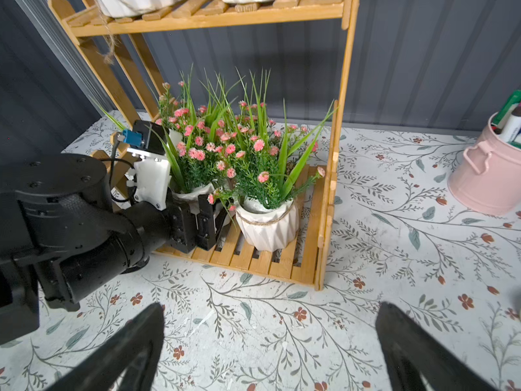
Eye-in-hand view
[request] The rack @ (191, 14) - right of the hand or not?
A: No
B: Yes
[reply] A
[request] The rack: how far above or below the gripper axis, as the wrist camera sees it?
A: down 5.3 inches
B: up 5.3 inches
[reply] B
[request] Tell me the along-axis distance from the gripper's tips to the rack.
A: 7.2 inches
B: 14.5 inches
C: 10.2 inches
[reply] A
